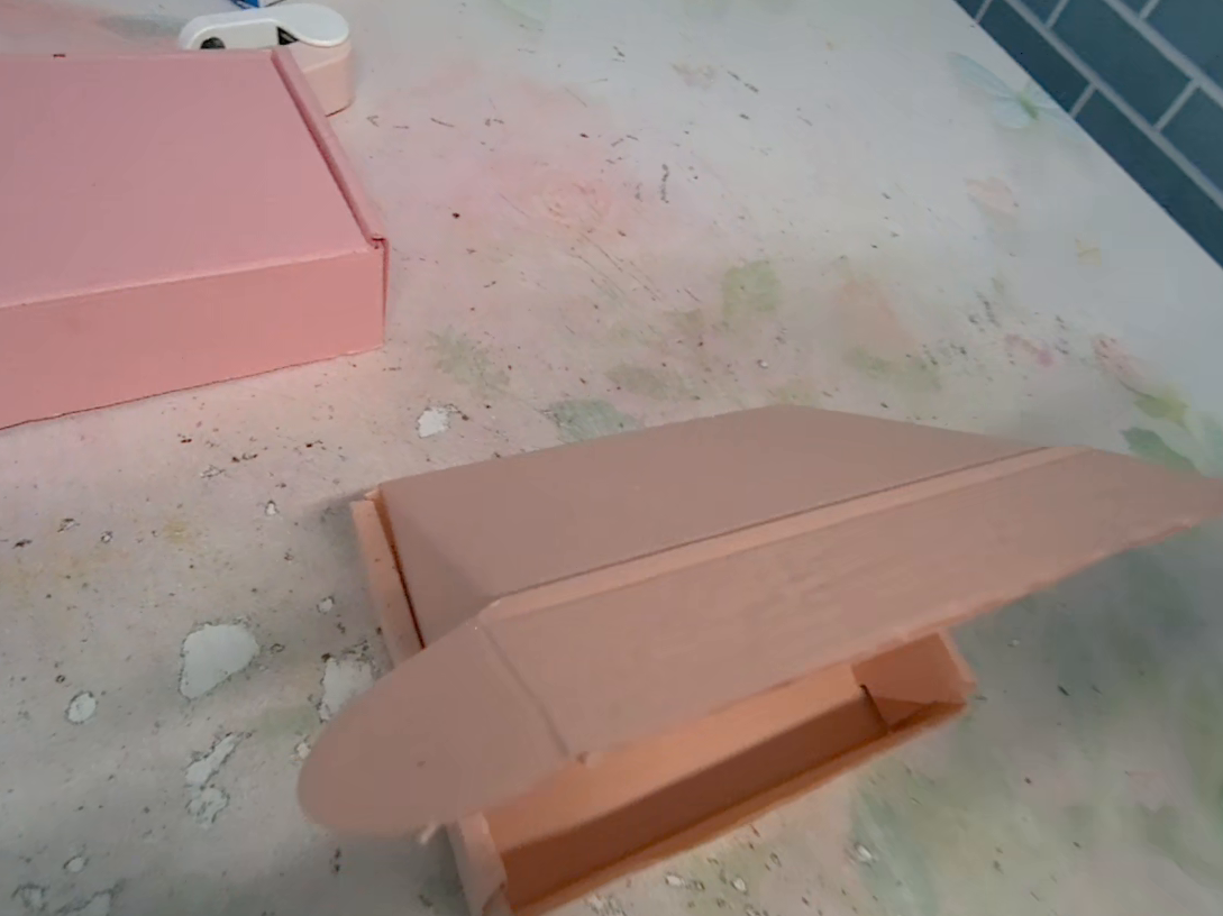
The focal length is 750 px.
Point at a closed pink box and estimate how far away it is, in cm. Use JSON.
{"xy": [51, 245], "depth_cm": 21.2}
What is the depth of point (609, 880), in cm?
20.9
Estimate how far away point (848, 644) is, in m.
0.11
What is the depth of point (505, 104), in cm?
37.9
